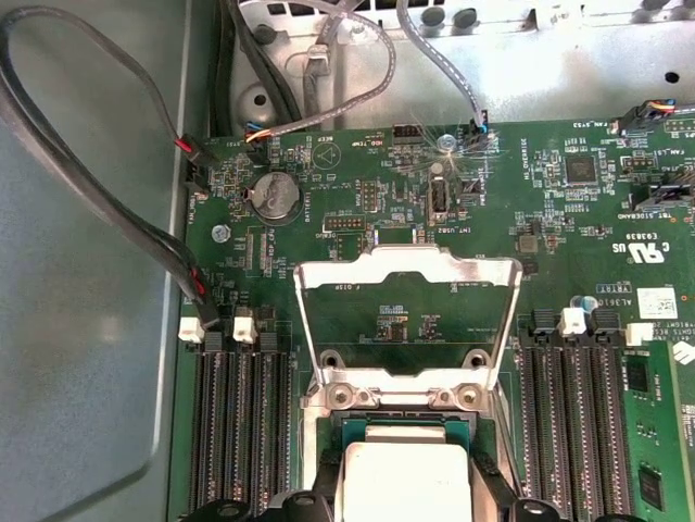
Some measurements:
Camera-to-pixel x=84, y=65 range? Round it. Answer in a sentence.
I'd estimate 13 cm.
Using depth, how far is pixel x=86, y=196 from pixel x=408, y=170? Round it. Tell me briefly.
About 12 cm, straight-line.
Measure how far pixel x=84, y=65 and pixel x=657, y=261 are from each other. Round it. Answer in a sentence.
It comes to 21 cm.
Let me know whether pixel x=657, y=261 is farther from the camera than 7.6 cm. (yes/no)
Yes.
Which has the larger distance to the camera, pixel x=471, y=65 or pixel x=86, y=196? Tell me briefly.
Pixel x=471, y=65.
